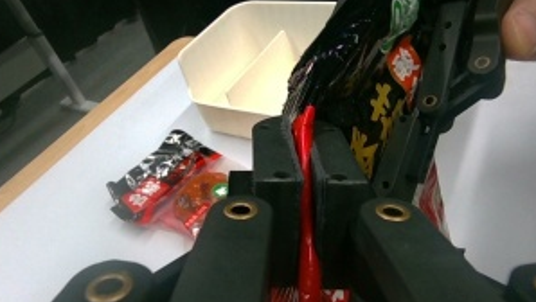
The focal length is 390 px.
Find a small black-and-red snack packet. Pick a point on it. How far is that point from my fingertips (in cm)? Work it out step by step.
Where the fingertips would meet: at (285, 148), depth: about 10.8 cm
Small black-and-red snack packet: at (182, 159), depth: about 41.0 cm
Forward = object depth - fingertip depth = 41.0 - 10.8 = 30.2 cm
Right of the fingertips: about -9.4 cm
Down from the fingertips: about -0.2 cm
Straight-line distance = sqrt(forward^2 + right^2 + down^2) = sqrt(30.2^2 + (-9.4)^2 + (-0.2)^2) = 31.6 cm
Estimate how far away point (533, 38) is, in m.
0.14
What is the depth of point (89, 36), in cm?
234.1
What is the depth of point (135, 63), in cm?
209.0
